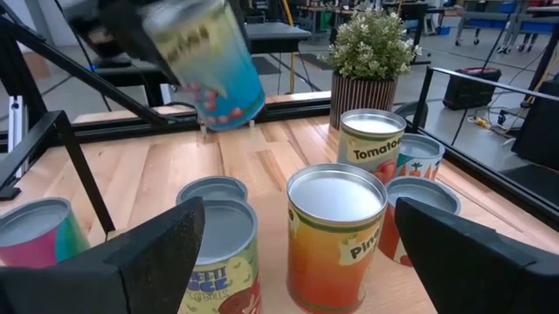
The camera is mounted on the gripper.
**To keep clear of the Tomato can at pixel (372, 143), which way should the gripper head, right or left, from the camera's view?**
left

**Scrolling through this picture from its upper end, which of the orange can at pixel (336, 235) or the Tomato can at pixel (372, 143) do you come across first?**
the Tomato can

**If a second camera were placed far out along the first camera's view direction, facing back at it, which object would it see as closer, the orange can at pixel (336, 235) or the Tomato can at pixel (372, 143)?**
the Tomato can

